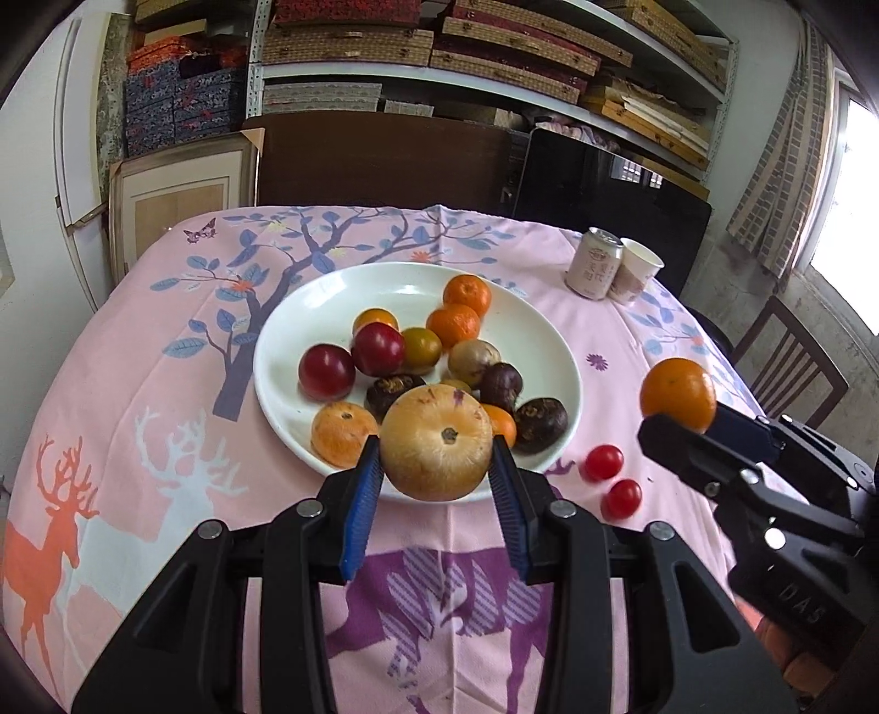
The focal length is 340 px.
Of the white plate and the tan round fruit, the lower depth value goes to the tan round fruit.
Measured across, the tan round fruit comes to 0.04 m.
